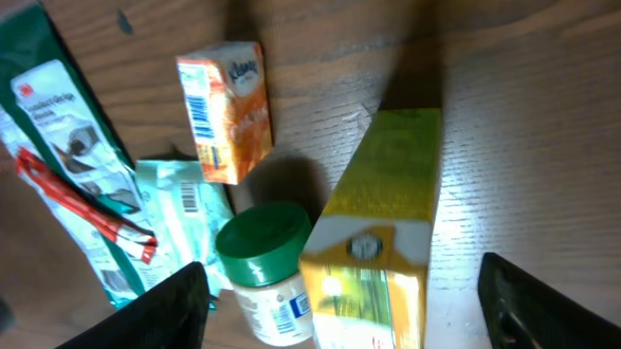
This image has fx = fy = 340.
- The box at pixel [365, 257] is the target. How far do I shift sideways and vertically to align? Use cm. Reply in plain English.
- Approximately 0.9cm to the right and 0.4cm up.
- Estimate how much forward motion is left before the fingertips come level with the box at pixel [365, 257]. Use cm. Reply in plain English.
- Still 0.7cm.
